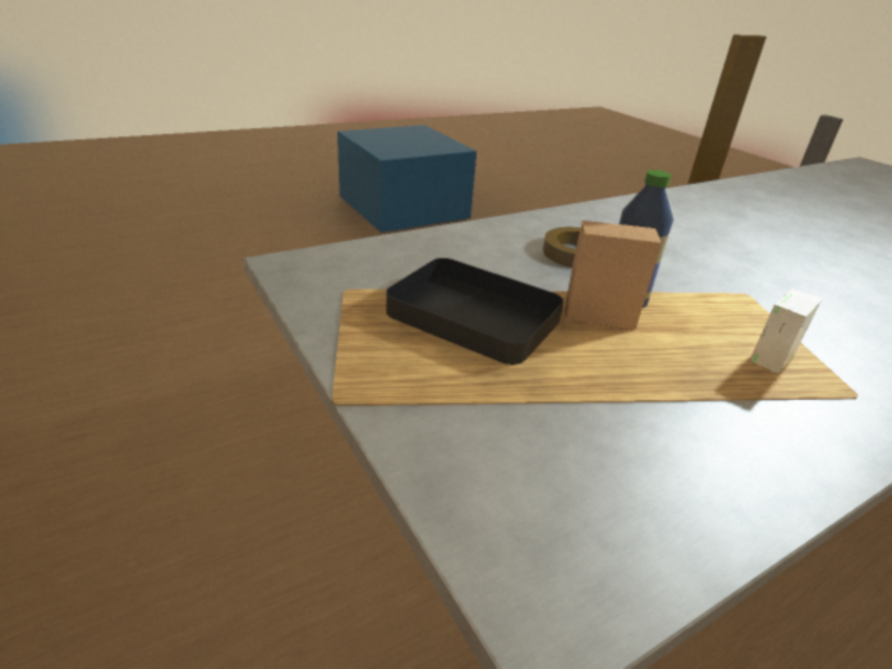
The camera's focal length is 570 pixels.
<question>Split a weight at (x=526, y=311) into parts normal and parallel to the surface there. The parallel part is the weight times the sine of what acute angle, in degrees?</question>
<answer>2°</answer>
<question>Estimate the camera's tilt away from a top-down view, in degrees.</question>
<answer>57°</answer>
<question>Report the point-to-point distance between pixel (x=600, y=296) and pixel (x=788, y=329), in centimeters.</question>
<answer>21.6 centimetres</answer>
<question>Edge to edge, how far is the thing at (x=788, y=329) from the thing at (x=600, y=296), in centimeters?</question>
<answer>13.9 centimetres</answer>
